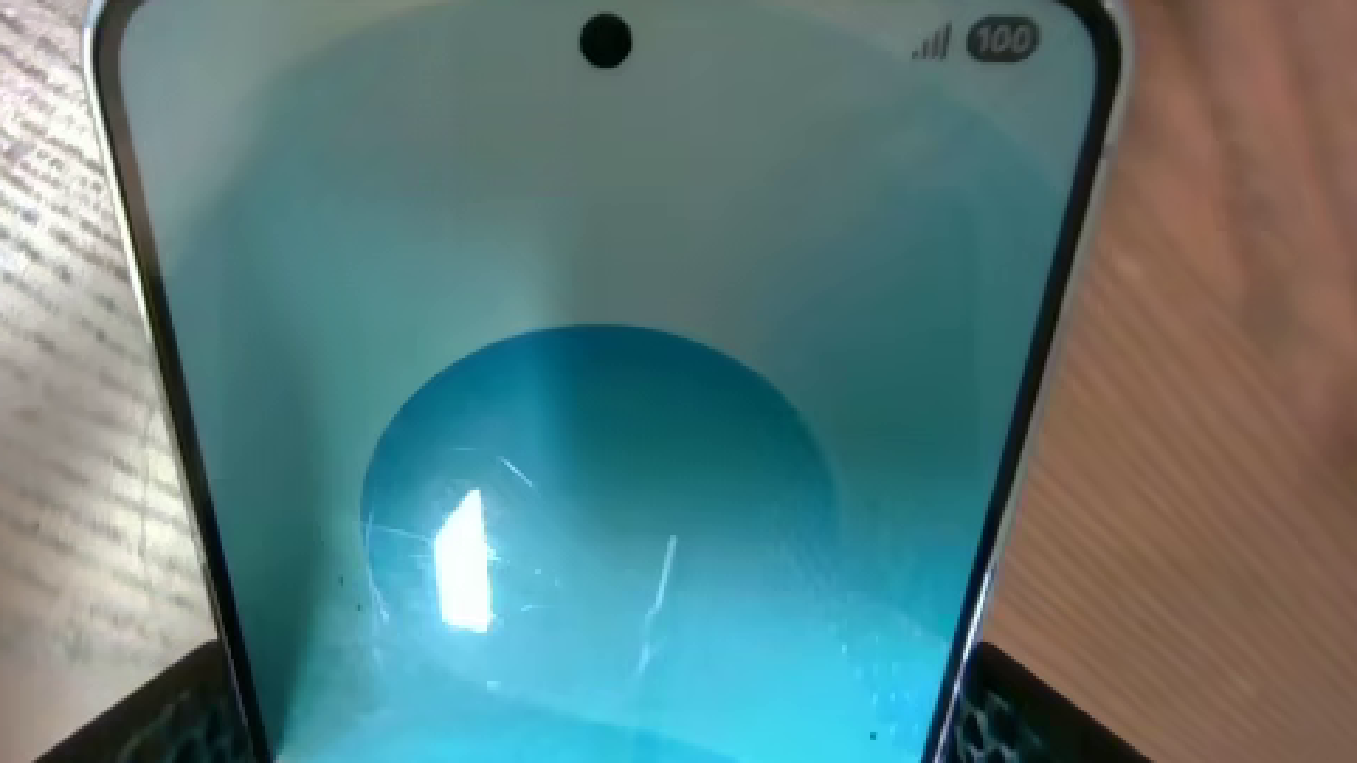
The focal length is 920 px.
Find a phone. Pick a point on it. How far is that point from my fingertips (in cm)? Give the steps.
Where the fingertips would meet: at (575, 702), depth ~ 9.5 cm
Phone: at (606, 218), depth ~ 6.6 cm
Ahead = object depth - fingertip depth = 6.6 - 9.5 = -2.9 cm
Right of the fingertips ~ 0.3 cm
Down from the fingertips ~ -4.5 cm
Straight-line distance = sqrt(ahead**2 + right**2 + down**2) = sqrt((-2.9)**2 + 0.3**2 + (-4.5)**2) = 5.4 cm
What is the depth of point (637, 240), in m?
0.067
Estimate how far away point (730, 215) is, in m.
0.066
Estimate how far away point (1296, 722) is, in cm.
27.3
